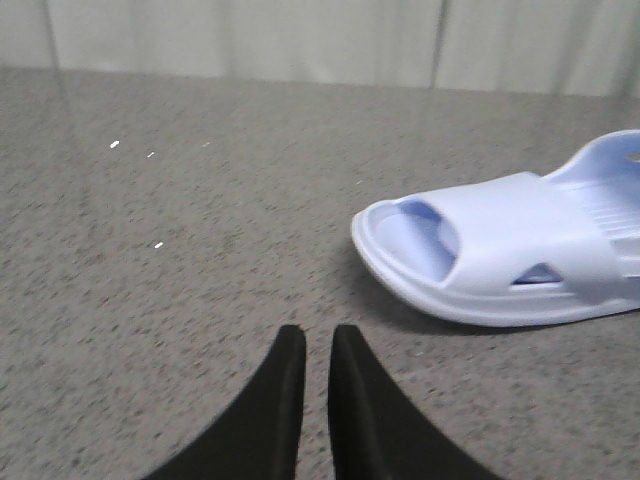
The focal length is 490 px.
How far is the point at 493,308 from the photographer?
0.835 ft

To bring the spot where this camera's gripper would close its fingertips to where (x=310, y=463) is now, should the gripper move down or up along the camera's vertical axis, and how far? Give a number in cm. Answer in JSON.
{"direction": "down", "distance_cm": 6.3}

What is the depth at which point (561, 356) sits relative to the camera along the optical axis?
26.1cm

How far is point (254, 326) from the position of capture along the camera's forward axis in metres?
0.254

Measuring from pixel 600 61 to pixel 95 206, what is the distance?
638 millimetres

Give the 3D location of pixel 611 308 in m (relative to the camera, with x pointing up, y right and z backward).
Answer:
(-0.050, 0.166, -0.284)

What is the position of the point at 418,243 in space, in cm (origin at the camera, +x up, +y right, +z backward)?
(-1.3, 5.4, -27.4)

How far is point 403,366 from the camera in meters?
0.243

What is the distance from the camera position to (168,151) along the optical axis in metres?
0.403

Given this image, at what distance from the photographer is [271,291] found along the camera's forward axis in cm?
27.6

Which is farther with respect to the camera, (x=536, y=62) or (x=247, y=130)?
(x=536, y=62)

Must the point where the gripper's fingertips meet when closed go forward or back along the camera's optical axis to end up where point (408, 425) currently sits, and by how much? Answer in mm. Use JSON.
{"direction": "back", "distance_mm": 42}

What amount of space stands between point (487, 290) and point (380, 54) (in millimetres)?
419

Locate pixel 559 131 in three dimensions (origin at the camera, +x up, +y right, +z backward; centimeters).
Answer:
(9.7, 26.0, -54.2)

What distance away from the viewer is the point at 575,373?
25.2 centimetres

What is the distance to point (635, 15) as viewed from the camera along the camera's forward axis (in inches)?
24.61

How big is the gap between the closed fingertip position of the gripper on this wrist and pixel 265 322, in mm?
145

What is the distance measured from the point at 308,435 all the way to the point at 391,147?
0.306 m

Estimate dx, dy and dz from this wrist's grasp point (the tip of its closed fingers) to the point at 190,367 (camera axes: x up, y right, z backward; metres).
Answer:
(-0.035, -0.060, -0.112)

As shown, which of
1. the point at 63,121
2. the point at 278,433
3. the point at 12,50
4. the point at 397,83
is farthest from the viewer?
the point at 397,83

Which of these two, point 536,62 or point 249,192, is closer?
point 249,192

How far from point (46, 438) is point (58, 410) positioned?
13 millimetres

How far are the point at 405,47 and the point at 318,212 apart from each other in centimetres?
33.4

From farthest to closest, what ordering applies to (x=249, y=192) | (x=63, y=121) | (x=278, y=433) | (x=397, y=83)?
(x=397, y=83), (x=63, y=121), (x=249, y=192), (x=278, y=433)

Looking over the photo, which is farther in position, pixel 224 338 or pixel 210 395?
pixel 224 338

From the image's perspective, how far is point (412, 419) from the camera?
0.251 ft

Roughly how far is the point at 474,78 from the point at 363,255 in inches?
18.09
